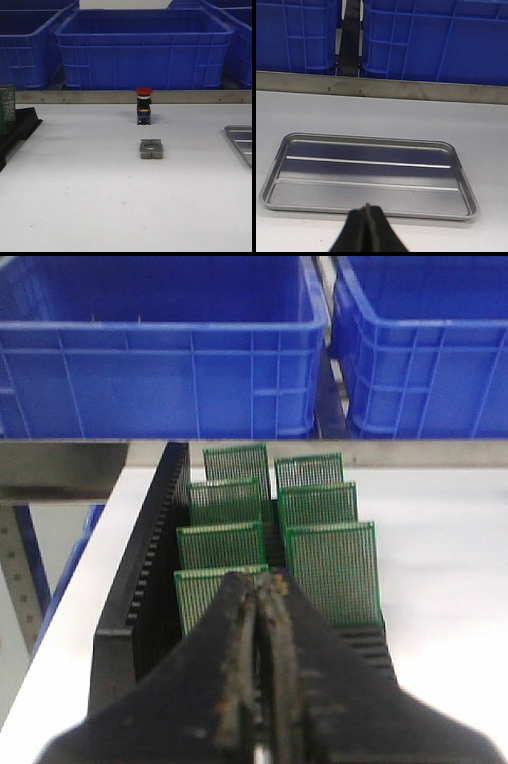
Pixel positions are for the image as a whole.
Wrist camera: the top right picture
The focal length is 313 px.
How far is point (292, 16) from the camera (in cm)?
50.4
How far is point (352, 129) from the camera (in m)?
0.485
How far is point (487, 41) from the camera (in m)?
0.525
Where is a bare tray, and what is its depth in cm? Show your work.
Location: (272, 184)
Edges: (270, 170), (468, 182)
Apparent size = √((468 - 270)² + (182 - 170)²) = 198 px
Physical size ≈ 24.0 cm
Depth = focal length × physical size / apparent size = 313 × 24.0 / 198 = 37.9 cm
